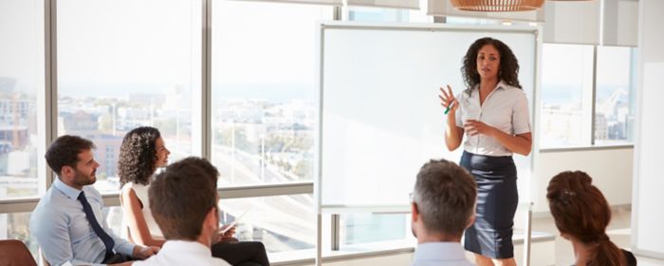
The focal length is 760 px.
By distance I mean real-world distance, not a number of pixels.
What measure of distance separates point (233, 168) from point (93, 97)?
3.48 feet

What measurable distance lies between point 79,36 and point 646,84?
454 cm

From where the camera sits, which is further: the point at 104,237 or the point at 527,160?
the point at 527,160

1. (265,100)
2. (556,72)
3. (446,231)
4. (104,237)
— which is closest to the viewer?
(446,231)

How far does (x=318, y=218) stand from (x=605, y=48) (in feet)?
17.7

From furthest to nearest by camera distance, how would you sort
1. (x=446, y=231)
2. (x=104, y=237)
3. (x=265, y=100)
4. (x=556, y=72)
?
(x=556, y=72) → (x=265, y=100) → (x=104, y=237) → (x=446, y=231)

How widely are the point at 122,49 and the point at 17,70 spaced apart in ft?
2.10

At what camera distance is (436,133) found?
17.4 ft

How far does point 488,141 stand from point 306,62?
156 cm

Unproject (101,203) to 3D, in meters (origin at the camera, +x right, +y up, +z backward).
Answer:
(-1.13, -0.35, -3.74)

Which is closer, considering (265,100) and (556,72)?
(265,100)

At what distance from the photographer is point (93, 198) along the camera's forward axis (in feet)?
12.1

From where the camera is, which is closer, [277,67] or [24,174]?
[24,174]

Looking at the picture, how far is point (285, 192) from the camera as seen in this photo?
213 inches

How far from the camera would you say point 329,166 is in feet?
16.7

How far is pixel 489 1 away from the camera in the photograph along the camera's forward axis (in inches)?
158

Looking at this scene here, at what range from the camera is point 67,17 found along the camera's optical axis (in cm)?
461

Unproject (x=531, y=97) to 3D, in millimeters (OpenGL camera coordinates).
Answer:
(1411, 251, -5391)

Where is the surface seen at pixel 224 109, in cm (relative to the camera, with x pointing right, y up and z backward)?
(-74, 16, -521)

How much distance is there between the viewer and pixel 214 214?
235cm

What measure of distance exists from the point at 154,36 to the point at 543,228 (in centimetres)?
489

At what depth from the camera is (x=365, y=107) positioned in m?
5.12

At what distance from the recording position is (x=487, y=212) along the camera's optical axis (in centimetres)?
461
